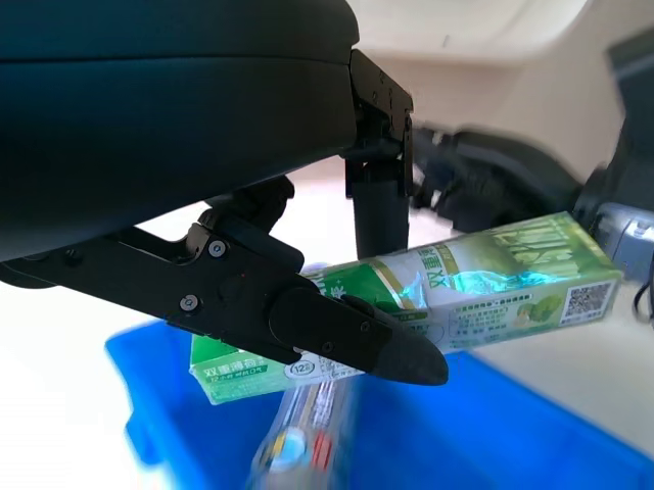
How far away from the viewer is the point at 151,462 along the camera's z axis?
0.680 ft
